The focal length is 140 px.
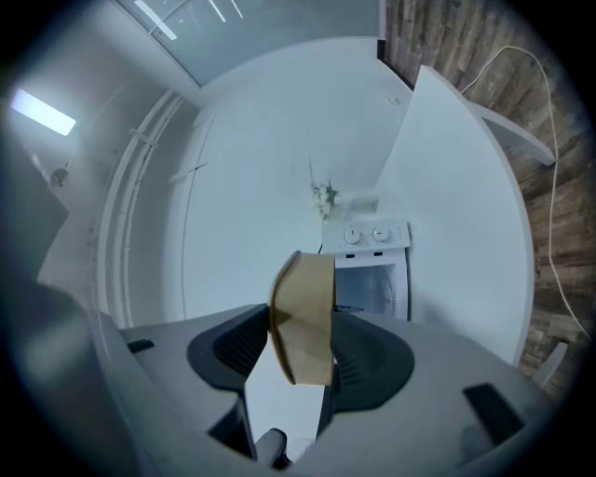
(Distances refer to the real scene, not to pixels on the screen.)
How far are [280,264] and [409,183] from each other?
0.718m

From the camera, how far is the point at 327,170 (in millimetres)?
810

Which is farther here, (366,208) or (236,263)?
(236,263)

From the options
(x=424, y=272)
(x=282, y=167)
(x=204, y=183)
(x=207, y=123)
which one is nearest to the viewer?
(x=424, y=272)

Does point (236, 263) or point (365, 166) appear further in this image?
point (236, 263)

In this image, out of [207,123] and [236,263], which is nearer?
[236,263]

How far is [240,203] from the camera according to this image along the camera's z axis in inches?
37.65

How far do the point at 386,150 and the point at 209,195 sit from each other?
54.84 inches

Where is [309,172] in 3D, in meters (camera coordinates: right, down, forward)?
(0.068, -0.409, 0.840)

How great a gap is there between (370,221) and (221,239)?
980 mm

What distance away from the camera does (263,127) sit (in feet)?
3.359

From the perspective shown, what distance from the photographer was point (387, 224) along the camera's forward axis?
14.63 inches

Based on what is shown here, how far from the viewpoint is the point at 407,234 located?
35.7cm

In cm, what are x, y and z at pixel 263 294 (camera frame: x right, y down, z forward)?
(-22.4, 35.9, 82.9)

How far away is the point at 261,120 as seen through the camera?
1.049 meters

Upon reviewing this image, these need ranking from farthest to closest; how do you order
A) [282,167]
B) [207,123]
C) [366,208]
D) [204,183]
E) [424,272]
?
1. [207,123]
2. [204,183]
3. [282,167]
4. [366,208]
5. [424,272]

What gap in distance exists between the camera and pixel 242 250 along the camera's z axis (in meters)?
0.903

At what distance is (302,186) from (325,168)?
188mm

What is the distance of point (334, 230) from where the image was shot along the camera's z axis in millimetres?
406

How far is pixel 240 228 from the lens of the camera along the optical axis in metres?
0.928

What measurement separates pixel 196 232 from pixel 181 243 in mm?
259

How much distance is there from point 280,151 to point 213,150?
2.691 ft

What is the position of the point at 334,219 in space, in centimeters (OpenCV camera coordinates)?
(18.4, -9.3, 70.5)
